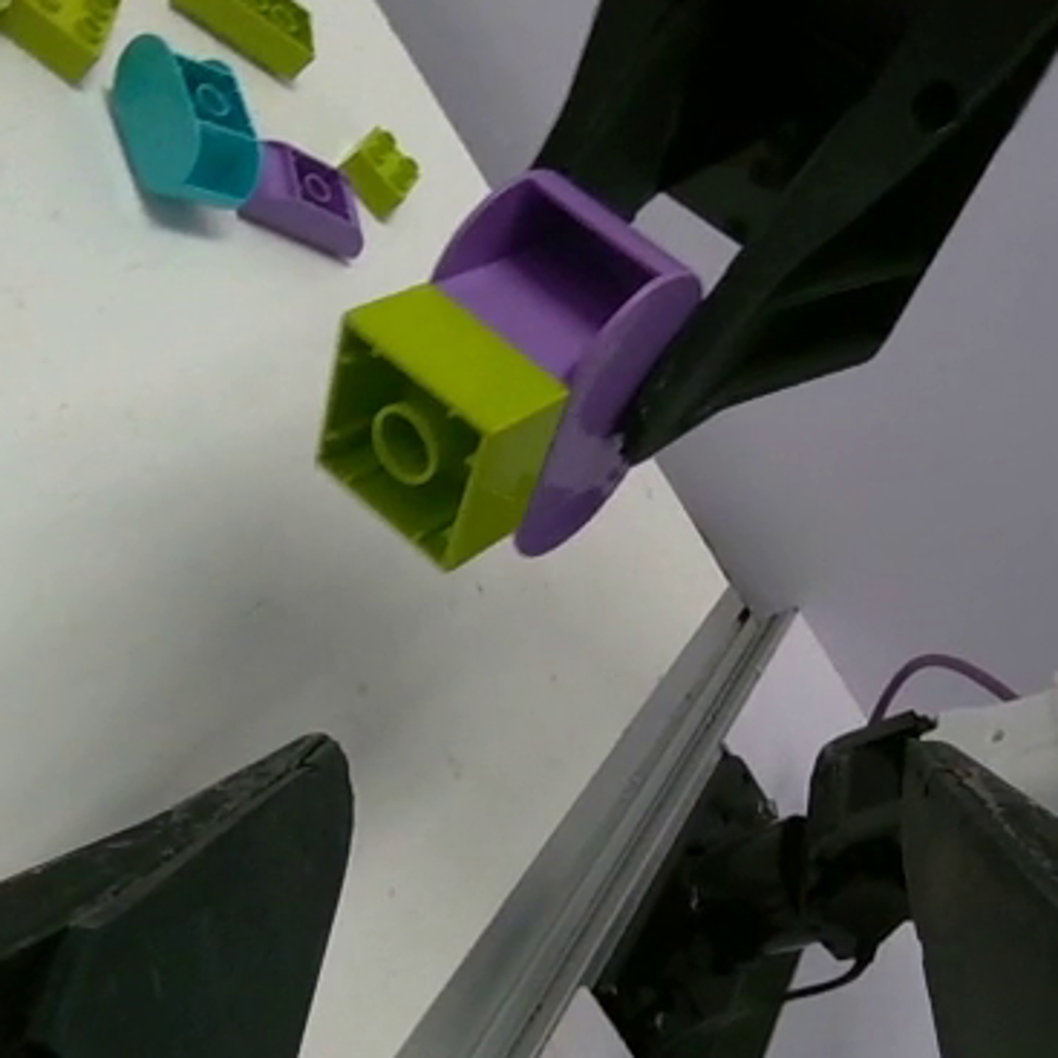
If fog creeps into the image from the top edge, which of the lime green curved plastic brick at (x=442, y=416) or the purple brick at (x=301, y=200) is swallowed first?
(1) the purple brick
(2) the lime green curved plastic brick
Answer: 1
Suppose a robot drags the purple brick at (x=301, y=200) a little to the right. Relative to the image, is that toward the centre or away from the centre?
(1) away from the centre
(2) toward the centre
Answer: 2
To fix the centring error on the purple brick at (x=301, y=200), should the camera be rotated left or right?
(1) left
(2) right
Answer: 1
